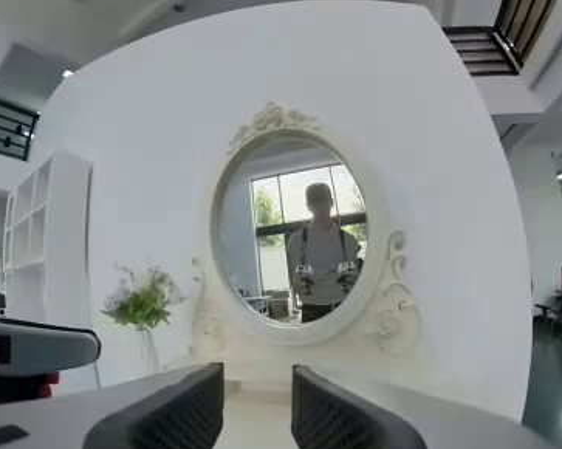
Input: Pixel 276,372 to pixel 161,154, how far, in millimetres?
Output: 866 mm.
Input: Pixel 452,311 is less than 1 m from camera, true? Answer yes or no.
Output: Yes.
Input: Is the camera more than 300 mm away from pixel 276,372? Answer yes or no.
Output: Yes.
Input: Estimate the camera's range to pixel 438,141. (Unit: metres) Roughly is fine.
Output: 0.57 m.
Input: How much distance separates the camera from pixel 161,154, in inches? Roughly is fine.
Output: 33 in.
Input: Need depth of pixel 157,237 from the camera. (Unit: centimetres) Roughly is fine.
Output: 78 cm.
